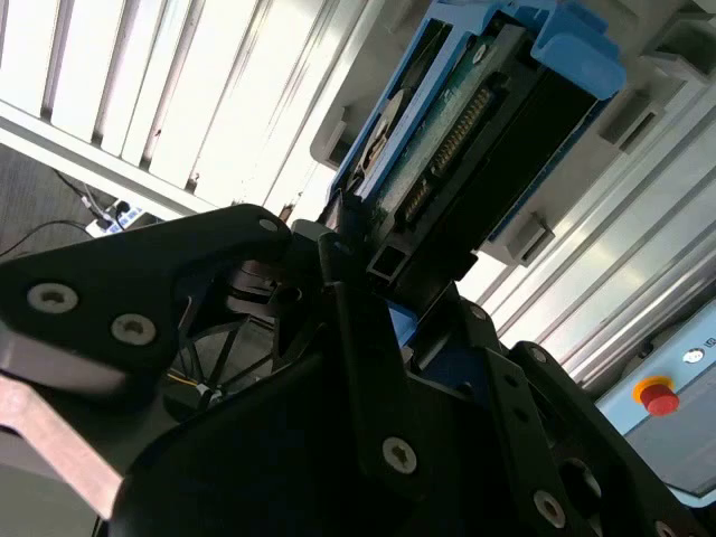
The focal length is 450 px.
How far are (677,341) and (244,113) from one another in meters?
0.422

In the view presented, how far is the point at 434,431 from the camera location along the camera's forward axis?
0.267 feet

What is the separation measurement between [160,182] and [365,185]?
0.276 metres

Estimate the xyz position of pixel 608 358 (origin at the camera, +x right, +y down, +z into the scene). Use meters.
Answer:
(0.261, 0.095, 0.456)

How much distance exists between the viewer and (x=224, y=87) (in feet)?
1.088

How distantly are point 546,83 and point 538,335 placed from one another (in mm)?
390

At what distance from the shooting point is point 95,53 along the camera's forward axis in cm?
32.1

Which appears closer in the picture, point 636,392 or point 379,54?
point 379,54

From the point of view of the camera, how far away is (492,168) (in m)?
0.104

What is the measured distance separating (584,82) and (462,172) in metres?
0.031

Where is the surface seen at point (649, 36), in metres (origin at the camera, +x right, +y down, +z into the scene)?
(0.196, -0.153, 0.293)

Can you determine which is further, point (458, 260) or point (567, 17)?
point (458, 260)

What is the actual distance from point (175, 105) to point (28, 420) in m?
0.326

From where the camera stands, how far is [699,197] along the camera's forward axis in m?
0.361

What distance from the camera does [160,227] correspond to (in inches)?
3.56

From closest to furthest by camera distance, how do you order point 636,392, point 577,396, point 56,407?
point 56,407 < point 577,396 < point 636,392

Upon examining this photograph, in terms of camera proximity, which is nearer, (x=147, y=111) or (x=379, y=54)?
(x=379, y=54)

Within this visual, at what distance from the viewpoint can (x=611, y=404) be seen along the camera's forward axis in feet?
1.427

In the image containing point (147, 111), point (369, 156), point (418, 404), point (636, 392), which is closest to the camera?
point (418, 404)

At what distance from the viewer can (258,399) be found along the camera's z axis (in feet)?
0.233

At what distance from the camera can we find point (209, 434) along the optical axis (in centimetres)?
6.2

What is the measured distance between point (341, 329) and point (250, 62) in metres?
0.296

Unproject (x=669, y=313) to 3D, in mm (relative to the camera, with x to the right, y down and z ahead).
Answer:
(301, 45, 421)
